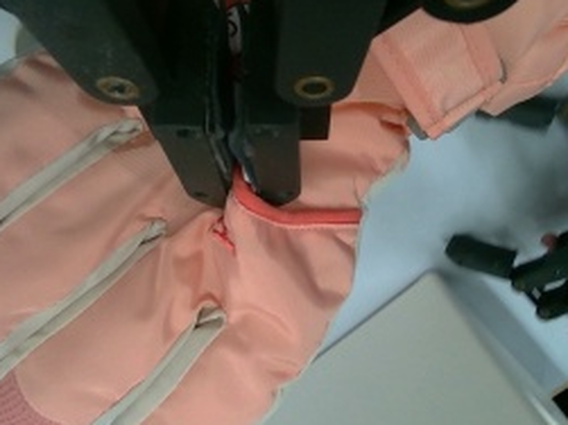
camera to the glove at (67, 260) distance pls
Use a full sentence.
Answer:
The image puts the glove at (67, 260) at a depth of 9.7 centimeters.
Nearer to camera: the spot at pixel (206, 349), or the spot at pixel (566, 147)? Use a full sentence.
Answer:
Of the spot at pixel (566, 147) and the spot at pixel (206, 349), the one nearer the lens is the spot at pixel (206, 349).
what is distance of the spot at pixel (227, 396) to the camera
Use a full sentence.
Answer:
From the viewpoint of this photo, the spot at pixel (227, 396) is 10.2 centimeters away.
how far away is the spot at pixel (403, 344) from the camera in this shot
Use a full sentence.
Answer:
The camera sees the spot at pixel (403, 344) at a depth of 30.7 centimeters.
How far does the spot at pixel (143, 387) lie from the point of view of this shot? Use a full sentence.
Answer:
From the viewpoint of this photo, the spot at pixel (143, 387) is 10.5 centimeters away.
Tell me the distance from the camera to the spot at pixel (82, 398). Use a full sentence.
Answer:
The spot at pixel (82, 398) lies at roughly 9.9 centimeters from the camera.
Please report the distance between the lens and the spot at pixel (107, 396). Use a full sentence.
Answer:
In camera coordinates, the spot at pixel (107, 396) has a depth of 10.1 centimeters.
